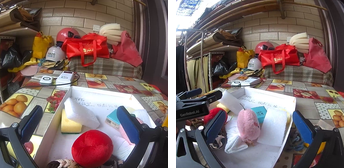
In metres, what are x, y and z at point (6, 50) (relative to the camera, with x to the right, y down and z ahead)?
(-0.819, -0.362, 0.627)

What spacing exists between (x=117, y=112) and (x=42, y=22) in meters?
1.237

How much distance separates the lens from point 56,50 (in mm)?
787

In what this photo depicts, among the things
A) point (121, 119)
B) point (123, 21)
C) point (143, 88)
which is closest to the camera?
point (121, 119)

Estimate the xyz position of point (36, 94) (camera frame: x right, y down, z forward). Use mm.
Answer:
(-177, 41, 297)

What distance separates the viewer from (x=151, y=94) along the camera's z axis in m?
0.436

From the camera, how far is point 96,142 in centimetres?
10.2

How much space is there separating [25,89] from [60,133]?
10.10 inches

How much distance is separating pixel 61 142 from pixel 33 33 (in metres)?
0.965

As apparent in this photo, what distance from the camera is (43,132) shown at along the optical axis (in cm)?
16.1

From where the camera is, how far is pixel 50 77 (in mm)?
441

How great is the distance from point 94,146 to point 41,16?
1.302 metres

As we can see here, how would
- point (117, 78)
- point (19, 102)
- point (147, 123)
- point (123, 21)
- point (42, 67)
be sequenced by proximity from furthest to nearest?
point (123, 21), point (42, 67), point (117, 78), point (19, 102), point (147, 123)

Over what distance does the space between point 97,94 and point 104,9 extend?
1.155m

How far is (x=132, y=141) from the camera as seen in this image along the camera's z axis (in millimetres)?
62

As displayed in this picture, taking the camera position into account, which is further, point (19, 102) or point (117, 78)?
point (117, 78)

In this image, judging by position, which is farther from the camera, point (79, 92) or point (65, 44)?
point (65, 44)

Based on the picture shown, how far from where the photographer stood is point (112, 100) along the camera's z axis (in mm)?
318

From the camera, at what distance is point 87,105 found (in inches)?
11.43

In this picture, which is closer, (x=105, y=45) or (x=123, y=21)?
(x=105, y=45)

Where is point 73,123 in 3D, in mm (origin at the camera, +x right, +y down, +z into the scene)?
(-20, 80, 170)

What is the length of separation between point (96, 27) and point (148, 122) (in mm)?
1103

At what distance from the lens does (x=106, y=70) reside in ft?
2.547
